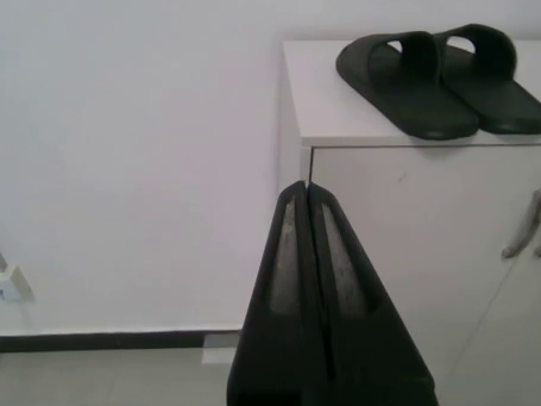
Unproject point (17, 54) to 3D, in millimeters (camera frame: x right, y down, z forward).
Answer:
(-312, -183, 477)

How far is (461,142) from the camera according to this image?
29.5 centimetres

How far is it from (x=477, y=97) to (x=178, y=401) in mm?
755

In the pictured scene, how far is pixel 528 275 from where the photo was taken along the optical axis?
15.84 inches

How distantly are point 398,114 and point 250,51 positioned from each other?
0.865 ft

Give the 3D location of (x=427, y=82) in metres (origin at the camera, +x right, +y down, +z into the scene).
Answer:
(0.136, -0.105, 0.339)

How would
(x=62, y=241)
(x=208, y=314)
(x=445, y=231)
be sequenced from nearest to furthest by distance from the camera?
(x=445, y=231)
(x=62, y=241)
(x=208, y=314)

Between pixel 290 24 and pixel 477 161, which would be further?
pixel 290 24

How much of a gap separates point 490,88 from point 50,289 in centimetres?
76.8

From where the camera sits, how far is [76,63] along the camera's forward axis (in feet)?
1.600

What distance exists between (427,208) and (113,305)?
0.650 metres

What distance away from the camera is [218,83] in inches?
20.12

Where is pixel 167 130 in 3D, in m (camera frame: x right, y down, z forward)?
(-0.147, -0.101, 0.545)

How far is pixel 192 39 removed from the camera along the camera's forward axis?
0.480 m

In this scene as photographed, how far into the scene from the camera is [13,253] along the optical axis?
0.665 meters

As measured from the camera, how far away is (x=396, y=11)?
0.478 metres

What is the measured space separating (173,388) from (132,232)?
1.200ft

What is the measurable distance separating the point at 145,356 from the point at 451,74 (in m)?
0.793

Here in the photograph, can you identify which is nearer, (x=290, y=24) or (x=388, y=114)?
(x=388, y=114)

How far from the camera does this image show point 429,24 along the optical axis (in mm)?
488

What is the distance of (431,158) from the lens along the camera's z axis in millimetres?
302

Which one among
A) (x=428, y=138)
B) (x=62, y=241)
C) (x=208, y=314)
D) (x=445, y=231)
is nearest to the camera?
(x=428, y=138)

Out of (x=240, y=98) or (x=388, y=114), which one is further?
(x=240, y=98)
